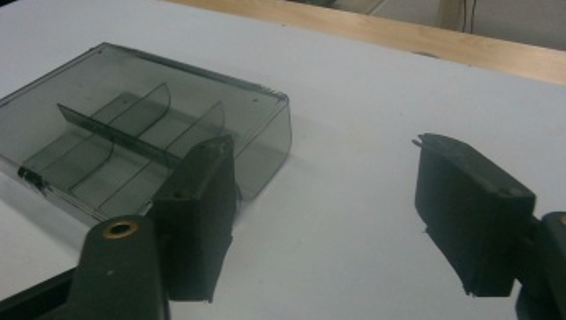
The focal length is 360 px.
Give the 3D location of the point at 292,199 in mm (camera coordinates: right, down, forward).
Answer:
(7, 26, 232)

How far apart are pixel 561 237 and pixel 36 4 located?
64.7 cm

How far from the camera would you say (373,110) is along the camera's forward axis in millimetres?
286

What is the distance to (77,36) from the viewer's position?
432 mm

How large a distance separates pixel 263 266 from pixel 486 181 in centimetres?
14.8

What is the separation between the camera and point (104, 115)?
0.957ft

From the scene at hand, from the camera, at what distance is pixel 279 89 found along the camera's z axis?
0.319 m

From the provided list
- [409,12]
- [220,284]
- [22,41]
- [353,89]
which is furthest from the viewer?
[409,12]

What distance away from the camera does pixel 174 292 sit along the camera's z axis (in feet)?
0.258

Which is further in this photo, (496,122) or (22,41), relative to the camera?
(22,41)

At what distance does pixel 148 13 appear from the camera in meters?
0.461

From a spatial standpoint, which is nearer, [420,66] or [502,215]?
[502,215]

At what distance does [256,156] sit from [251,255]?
59mm

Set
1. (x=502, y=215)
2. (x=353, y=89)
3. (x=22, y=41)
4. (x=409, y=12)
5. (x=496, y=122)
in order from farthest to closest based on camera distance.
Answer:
(x=409, y=12) > (x=22, y=41) > (x=353, y=89) > (x=496, y=122) > (x=502, y=215)

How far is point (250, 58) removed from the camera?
36.1cm

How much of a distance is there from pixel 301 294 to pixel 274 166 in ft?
0.293

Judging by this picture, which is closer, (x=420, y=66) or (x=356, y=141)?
(x=356, y=141)

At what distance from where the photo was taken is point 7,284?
0.209 meters

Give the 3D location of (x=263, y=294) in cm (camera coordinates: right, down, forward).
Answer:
(-1.0, 7.2, 18.9)

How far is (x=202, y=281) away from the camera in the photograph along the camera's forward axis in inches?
3.08

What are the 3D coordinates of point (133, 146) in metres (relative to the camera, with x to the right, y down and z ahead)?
(-0.106, -0.009, 0.261)

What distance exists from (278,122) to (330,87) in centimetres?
10.5

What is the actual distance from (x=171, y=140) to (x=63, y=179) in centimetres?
7.9
